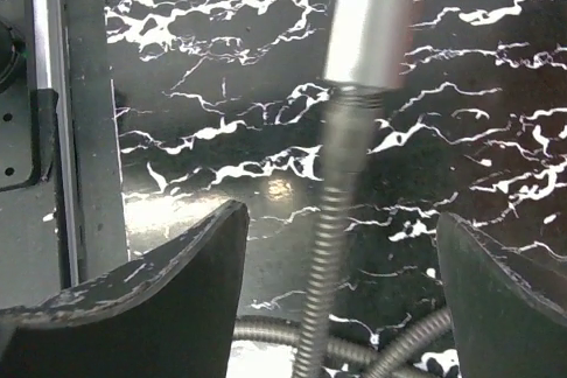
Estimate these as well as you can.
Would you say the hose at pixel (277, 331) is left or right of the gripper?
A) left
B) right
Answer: A
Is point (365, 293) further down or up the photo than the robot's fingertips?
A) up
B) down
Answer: B
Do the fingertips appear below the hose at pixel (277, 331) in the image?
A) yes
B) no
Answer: B
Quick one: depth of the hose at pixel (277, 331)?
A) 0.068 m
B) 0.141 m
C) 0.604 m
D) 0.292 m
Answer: D
